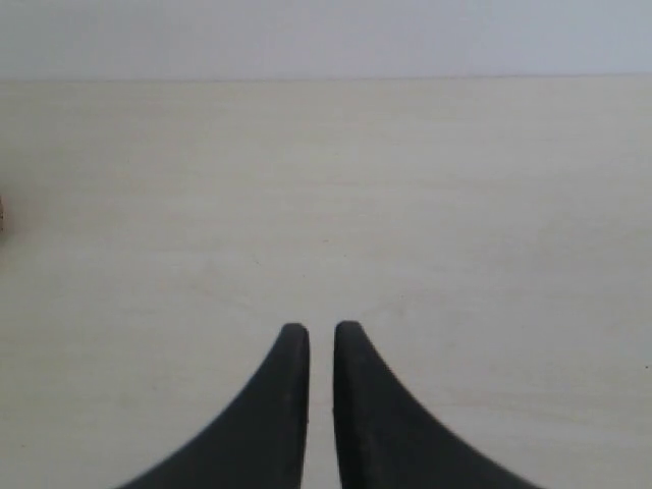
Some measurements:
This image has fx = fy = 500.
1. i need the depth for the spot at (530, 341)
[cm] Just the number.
31.8
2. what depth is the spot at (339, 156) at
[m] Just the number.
0.506
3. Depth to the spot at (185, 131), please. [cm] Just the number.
56.7
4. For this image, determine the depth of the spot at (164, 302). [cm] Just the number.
36.3
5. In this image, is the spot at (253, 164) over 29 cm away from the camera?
yes
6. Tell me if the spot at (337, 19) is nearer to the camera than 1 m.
yes
